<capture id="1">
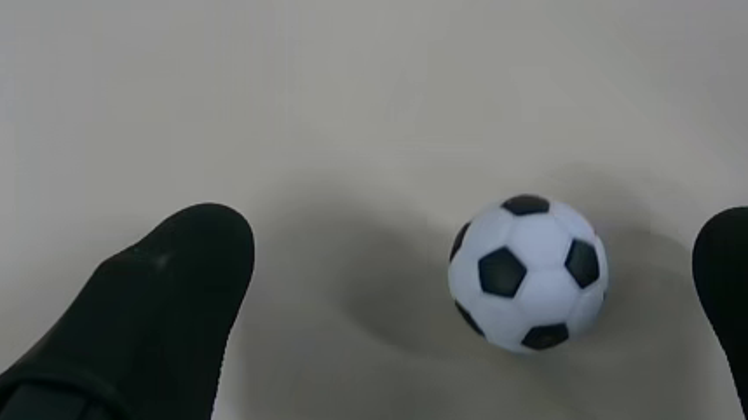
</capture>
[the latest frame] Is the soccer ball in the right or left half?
Right
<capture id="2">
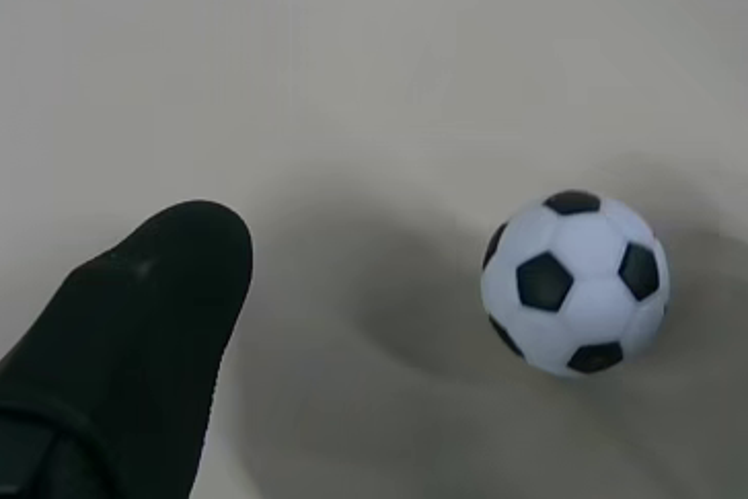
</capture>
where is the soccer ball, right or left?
Right
